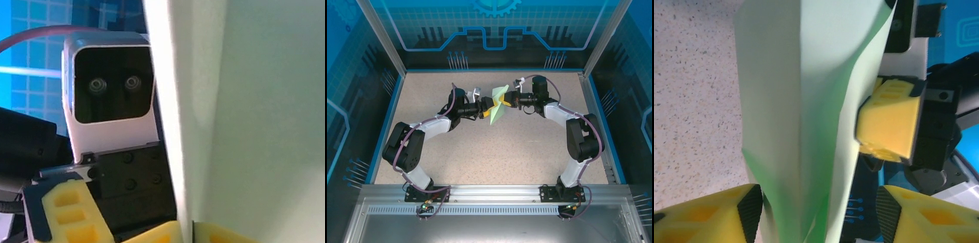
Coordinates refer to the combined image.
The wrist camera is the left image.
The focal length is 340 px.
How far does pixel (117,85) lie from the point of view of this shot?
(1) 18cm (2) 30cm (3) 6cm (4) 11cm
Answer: 1
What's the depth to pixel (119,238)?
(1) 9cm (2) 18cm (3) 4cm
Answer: 2
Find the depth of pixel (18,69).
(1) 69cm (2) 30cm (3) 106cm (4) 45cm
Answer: 1
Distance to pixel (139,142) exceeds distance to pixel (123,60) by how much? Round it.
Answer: 3cm
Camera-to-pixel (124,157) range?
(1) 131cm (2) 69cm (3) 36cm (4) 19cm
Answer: 4
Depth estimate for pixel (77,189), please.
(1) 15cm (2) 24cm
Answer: 1
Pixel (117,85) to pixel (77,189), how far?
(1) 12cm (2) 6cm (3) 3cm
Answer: 2
